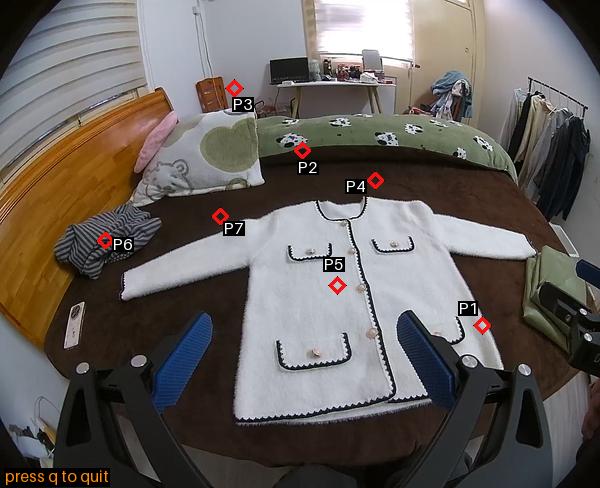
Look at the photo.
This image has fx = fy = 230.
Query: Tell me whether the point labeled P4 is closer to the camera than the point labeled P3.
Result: yes
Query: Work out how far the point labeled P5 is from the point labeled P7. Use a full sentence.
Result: The direct distance between the point labeled P5 and the point labeled P7 works out to 18.0 in.
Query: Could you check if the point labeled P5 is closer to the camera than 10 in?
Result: no
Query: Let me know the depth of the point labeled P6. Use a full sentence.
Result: Measured from the camera, the point labeled P6 is 22.6 in away.
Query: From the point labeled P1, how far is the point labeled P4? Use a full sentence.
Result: The straight-line distance between the point labeled P1 and the point labeled P4 is 24.9 in.
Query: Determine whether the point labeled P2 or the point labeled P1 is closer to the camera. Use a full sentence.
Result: Comparing the point labeled P2 with the point labeled P1, the nearer to the camera is the point labeled P1.
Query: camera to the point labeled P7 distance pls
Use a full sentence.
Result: Seen from the camera, the point labeled P7 lies at a depth of 28.5 in.
